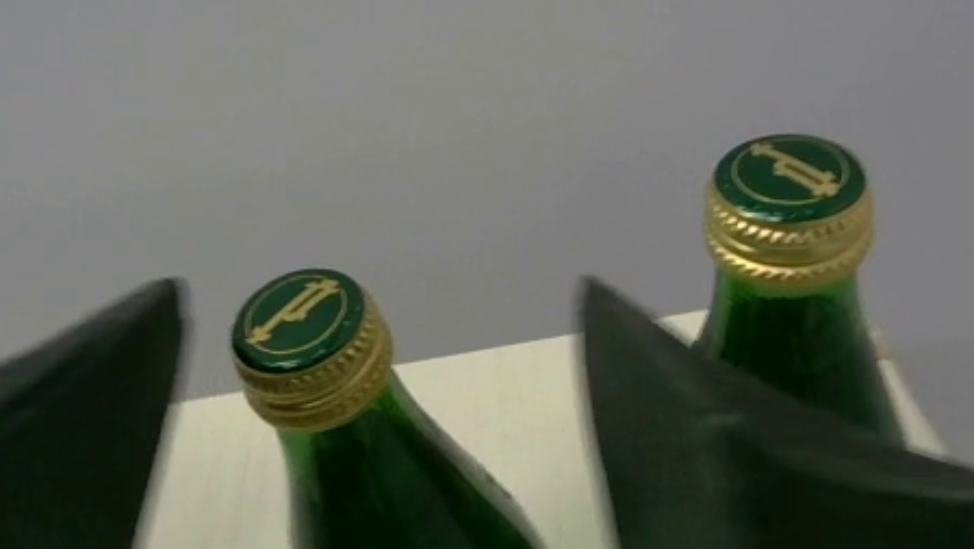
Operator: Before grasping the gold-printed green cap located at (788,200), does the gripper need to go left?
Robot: No
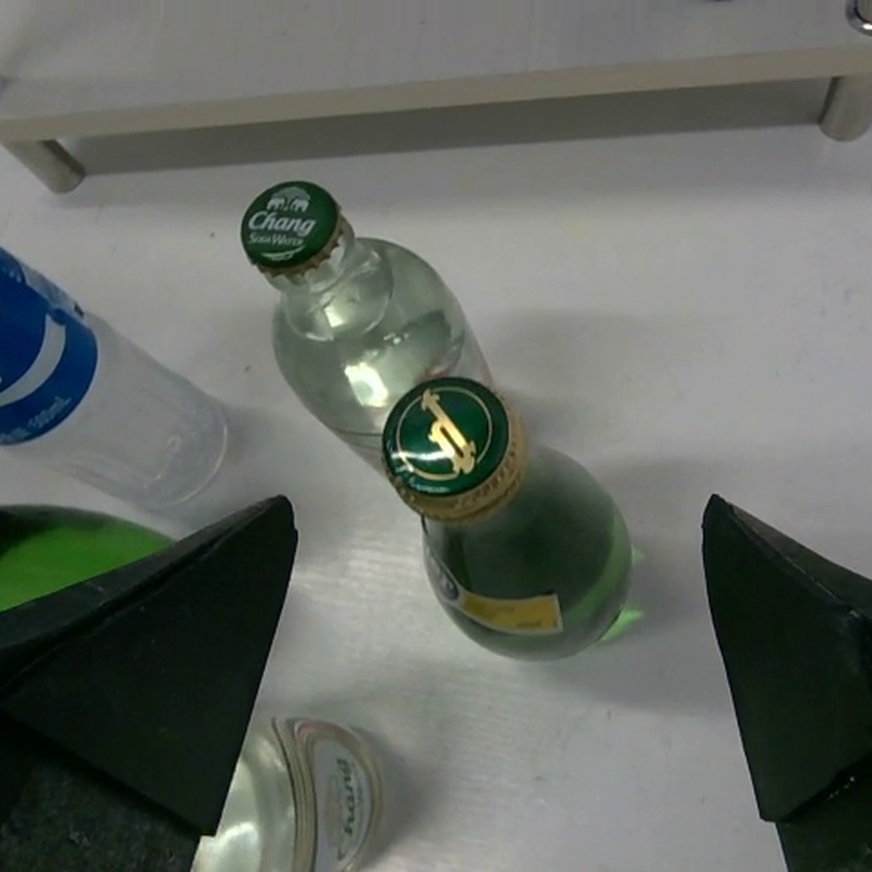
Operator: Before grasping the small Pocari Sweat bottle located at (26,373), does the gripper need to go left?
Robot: Yes
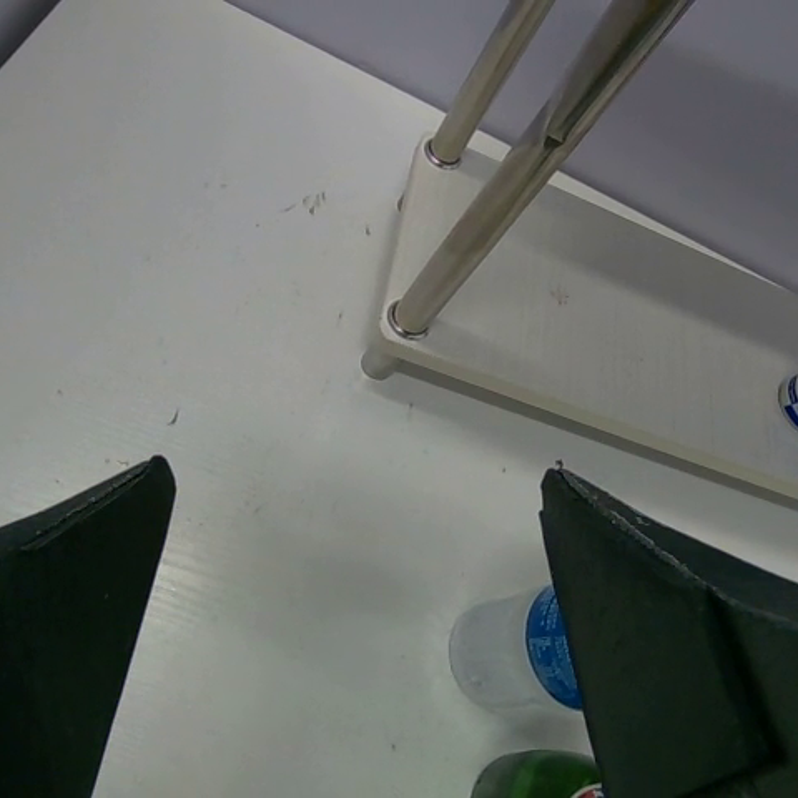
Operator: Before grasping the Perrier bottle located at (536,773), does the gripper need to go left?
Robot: No
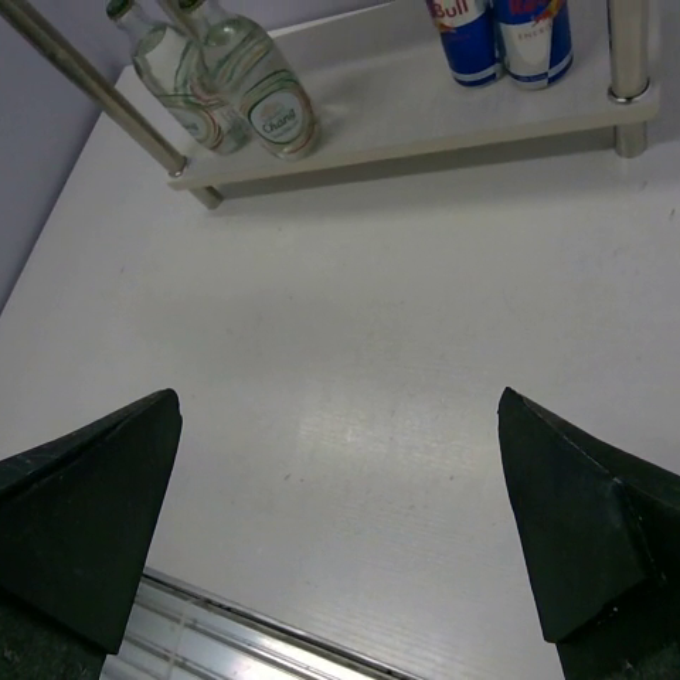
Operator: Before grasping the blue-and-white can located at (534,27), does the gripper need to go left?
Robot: No
